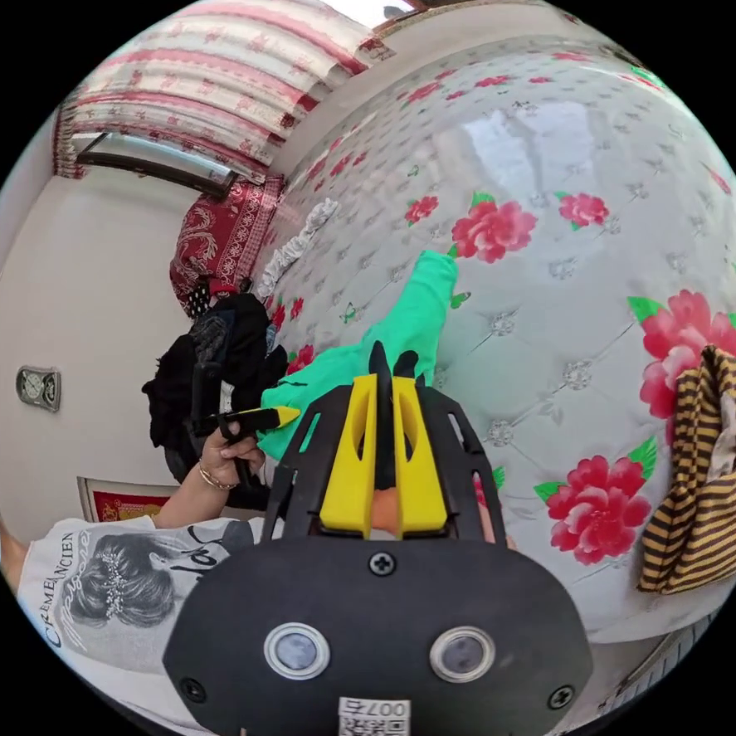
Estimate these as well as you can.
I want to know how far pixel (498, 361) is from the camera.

Roughly 27.0 centimeters from the viewpoint.

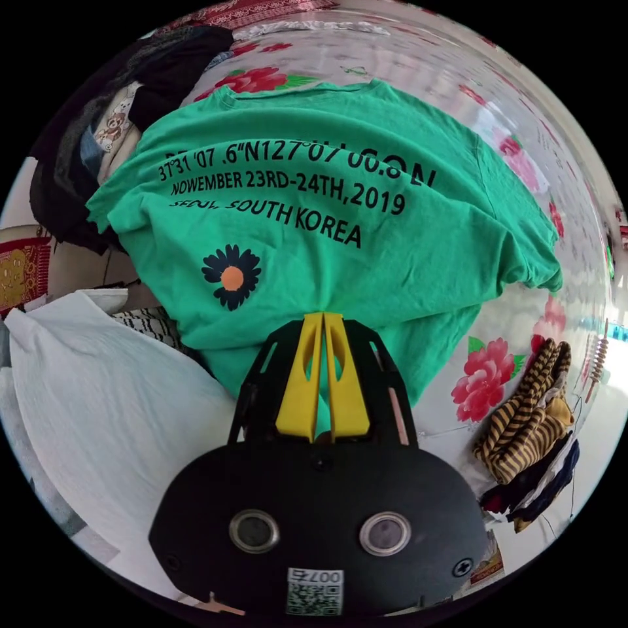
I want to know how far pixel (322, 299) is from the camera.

Roughly 17.2 centimeters from the viewpoint.

